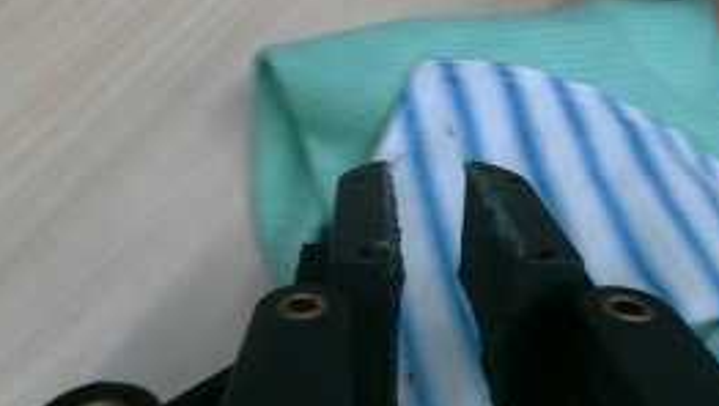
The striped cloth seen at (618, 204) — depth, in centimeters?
About 12.2 centimeters.
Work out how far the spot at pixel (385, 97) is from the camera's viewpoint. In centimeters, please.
About 14.9 centimeters.
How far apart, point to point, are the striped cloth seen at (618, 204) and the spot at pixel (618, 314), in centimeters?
About 5.6 centimeters.
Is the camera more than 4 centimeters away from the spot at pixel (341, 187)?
Yes.
